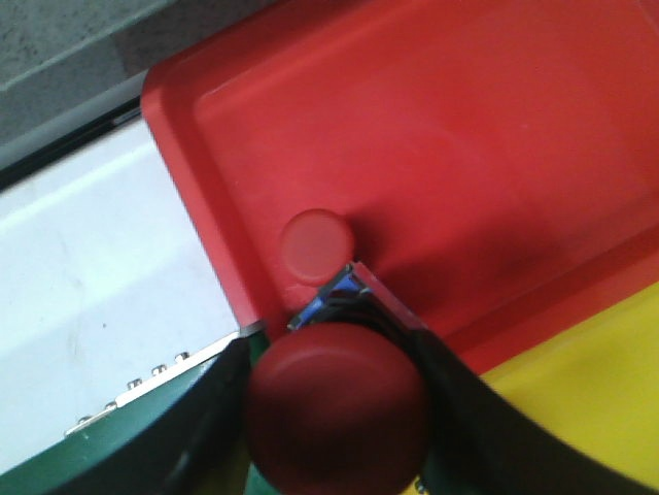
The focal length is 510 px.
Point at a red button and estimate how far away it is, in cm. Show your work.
Location: (339, 407)
Opposite edges: (246, 408), (427, 408)
Size in the image = 427 - 246 = 181 px
Actual size ≈ 3.2 cm
Depth = focal length · actual size / size in the image = 510 · 3.2 / 181 = 9.0 cm
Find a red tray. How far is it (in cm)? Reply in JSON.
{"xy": [494, 135], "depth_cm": 32.2}
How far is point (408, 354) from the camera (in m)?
0.109
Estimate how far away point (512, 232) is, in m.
0.311
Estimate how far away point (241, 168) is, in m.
0.339
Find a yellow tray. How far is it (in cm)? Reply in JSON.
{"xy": [592, 392], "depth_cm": 29.4}
